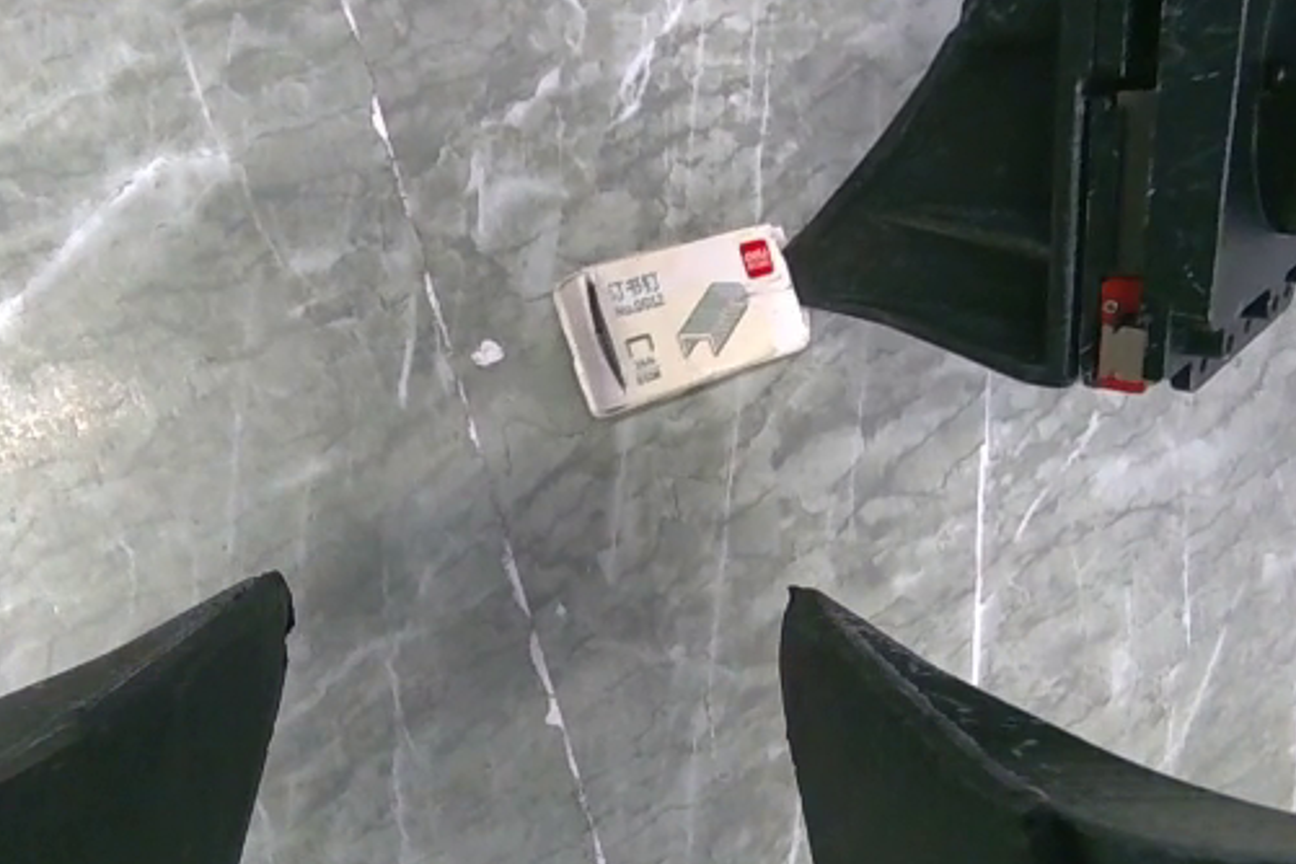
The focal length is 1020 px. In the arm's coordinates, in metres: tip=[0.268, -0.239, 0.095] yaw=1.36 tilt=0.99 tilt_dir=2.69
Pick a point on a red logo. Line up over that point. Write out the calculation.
Red logo: at (756, 252)
Where the gripper would land: (420, 585)
Offset right in the image ≈ 0.073 m
Offset up in the image ≈ 0.078 m
Image right, in the arm's axes = (cos(yaw), sin(yaw)) = (cos(1.36), sin(1.36)) = (0.209, 0.978)
Image up, in the arm's axes = (-sin(yaw), cos(yaw)) = (-0.978, 0.209)
Move = offset right × image right + offset up × image up = 0.073 × (0.209, 0.978) + 0.078 × (-0.978, 0.209) = (-0.061, 0.088) m
New position = tip + move = (0.268, -0.239) + (-0.061, 0.088) = (0.207, -0.151) m
Length of the move = √((-0.061)² + 0.088²) = 0.107 m
Lined up before moving (within 0.02 m)? 0.107 ≥ 0.02, so no
